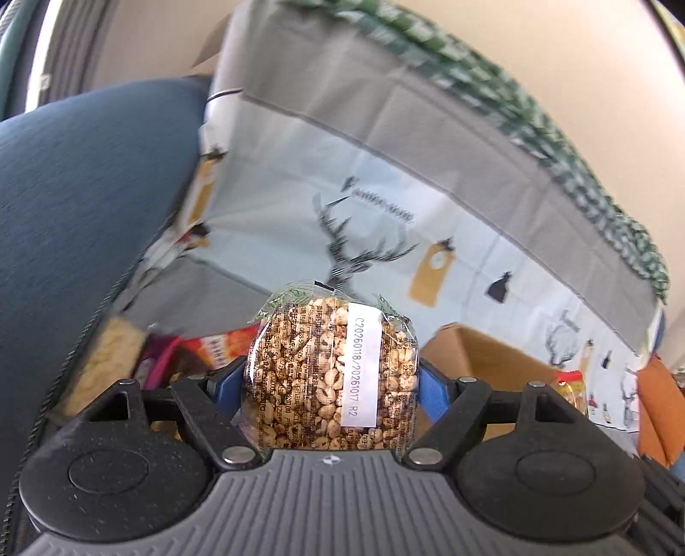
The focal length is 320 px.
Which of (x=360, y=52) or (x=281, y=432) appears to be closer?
(x=281, y=432)

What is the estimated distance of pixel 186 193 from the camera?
0.349 m

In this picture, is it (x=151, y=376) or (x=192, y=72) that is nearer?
(x=151, y=376)

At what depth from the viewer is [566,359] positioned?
669mm

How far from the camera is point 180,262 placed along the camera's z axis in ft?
1.181

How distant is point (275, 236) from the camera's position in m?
0.467

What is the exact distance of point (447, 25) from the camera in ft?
1.548

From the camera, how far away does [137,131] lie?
23.5 cm

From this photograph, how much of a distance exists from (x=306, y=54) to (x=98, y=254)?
1.332 ft

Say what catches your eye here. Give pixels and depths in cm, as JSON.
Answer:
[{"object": "dark blue cushion", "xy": [86, 205], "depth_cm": 16.6}, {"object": "round puffed-grain cake", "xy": [317, 377], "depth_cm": 12.0}, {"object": "deer-print cloth", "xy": [385, 223], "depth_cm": 50.5}]

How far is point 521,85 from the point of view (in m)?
0.539

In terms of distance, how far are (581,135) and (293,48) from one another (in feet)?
2.493

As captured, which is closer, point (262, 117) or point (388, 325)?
point (388, 325)

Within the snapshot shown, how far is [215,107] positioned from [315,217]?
221mm

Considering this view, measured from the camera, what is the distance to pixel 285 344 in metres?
0.124

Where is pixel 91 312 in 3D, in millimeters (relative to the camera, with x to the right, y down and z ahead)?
(-201, 22, 208)

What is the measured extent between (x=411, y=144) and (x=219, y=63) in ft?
1.059

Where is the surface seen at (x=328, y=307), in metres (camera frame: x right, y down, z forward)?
(-0.002, 0.009, 0.133)
